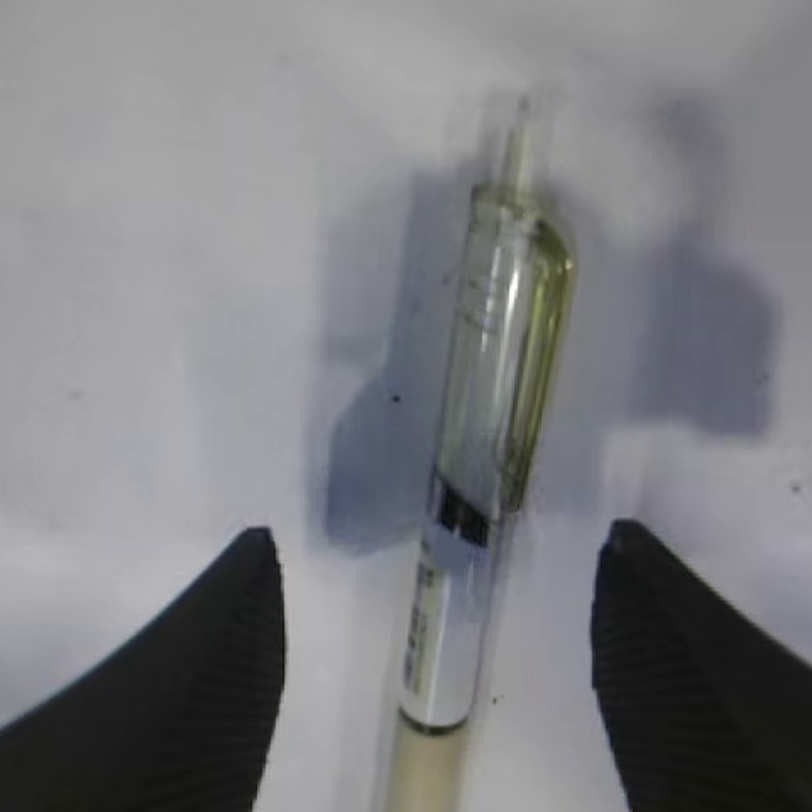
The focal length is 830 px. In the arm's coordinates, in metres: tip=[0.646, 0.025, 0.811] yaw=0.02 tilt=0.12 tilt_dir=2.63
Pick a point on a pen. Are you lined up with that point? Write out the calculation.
Pen: at (477, 489)
Going straight down, the gripper lands at: (434, 531)
Offset right in the image ≈ 0.006 m
Offset up in the image ≈ 0.007 m
Image right, in the arm's axes = (cos(yaw), sin(yaw)) = (cos(0.02), sin(0.02)) = (1.000, 0.020)
Image up, in the arm's axes = (-sin(yaw), cos(yaw)) = (-0.020, 1.000)
Move = offset right · image right + offset up · image up = 0.006 · (1.000, 0.020) + 0.007 · (-0.020, 1.000) = (0.006, 0.007) m
Target = tip + move = (0.646, 0.025) + (0.006, 0.007) = (0.652, 0.032) m
Distance to move = √(0.006² + 0.007²) = 0.009 m
Lined up (within 0.02 m)? 0.009 < 0.02, so yes
